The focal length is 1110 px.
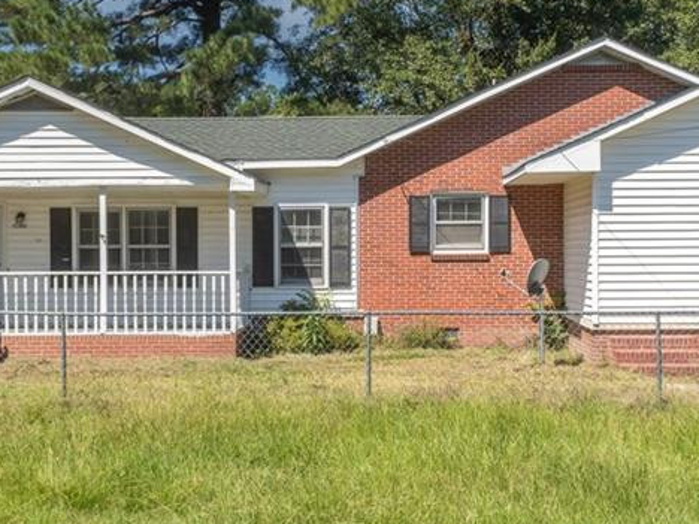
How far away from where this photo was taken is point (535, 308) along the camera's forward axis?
19428mm

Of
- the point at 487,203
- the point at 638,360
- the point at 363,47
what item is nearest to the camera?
the point at 638,360

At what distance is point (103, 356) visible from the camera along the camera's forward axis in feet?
58.6

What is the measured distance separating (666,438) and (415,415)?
217 cm

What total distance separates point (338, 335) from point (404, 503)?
1124cm

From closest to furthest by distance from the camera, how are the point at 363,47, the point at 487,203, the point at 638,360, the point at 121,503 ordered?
the point at 121,503 → the point at 638,360 → the point at 487,203 → the point at 363,47

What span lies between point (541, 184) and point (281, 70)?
18190 mm

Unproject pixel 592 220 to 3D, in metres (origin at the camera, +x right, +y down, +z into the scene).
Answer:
(3.69, -0.64, 16.77)

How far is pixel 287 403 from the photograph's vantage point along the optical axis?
1062 cm

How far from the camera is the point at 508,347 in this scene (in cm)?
1882

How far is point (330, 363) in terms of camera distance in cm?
1653

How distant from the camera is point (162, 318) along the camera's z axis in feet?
60.4

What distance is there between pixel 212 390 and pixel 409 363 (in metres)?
5.05

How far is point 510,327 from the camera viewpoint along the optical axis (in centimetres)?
1922

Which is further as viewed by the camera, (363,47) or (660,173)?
(363,47)

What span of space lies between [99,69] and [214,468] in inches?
1037

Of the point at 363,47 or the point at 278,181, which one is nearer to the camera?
the point at 278,181

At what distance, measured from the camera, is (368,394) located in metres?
11.1

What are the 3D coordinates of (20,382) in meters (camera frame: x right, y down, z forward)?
(-4.18, 1.54, 14.20)

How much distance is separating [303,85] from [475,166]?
17273mm

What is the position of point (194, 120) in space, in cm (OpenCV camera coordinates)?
(-331, -304, 2385)

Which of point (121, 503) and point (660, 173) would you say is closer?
point (121, 503)

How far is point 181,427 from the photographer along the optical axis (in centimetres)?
957
